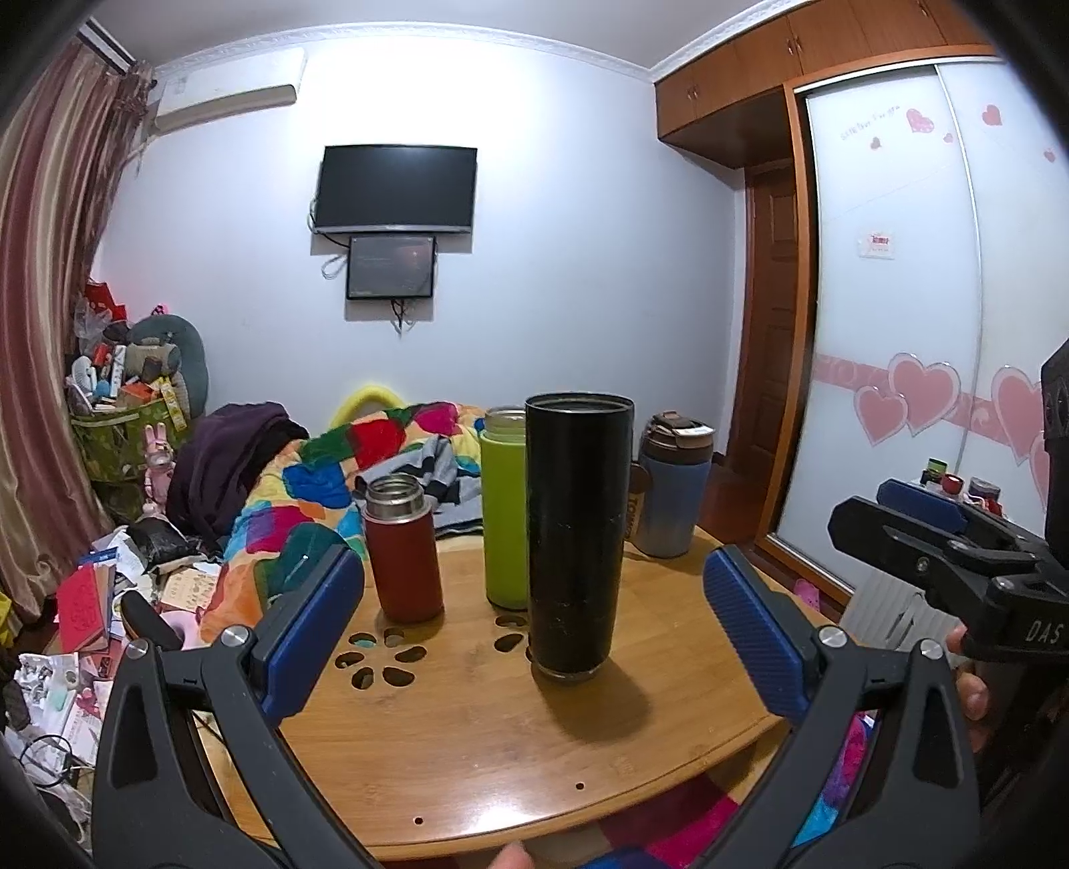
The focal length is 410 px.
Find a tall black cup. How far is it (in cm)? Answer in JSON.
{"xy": [576, 432], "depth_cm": 21.1}
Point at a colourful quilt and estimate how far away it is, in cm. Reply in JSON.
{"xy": [306, 484], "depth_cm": 79.0}
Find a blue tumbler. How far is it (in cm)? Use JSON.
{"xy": [677, 448], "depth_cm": 39.5}
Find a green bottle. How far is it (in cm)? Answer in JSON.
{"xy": [502, 438], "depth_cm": 32.0}
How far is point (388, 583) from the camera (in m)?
0.313
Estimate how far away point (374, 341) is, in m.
1.780
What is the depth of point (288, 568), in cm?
29.9
